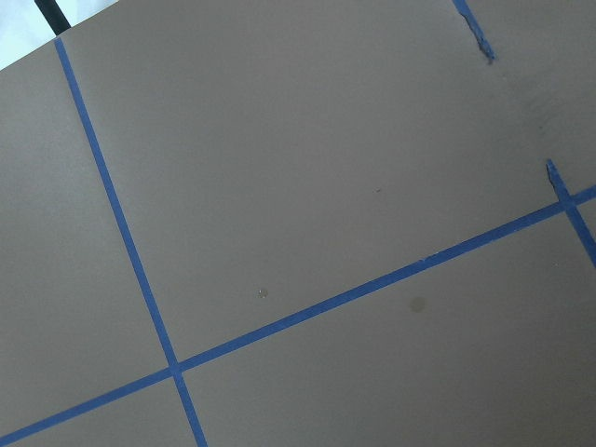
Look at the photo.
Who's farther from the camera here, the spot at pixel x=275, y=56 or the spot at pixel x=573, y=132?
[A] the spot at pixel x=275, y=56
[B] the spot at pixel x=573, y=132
[A]
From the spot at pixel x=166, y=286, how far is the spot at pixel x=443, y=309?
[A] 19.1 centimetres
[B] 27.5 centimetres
[B]
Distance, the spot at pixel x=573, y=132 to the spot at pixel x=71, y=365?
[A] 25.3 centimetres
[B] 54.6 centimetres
[B]
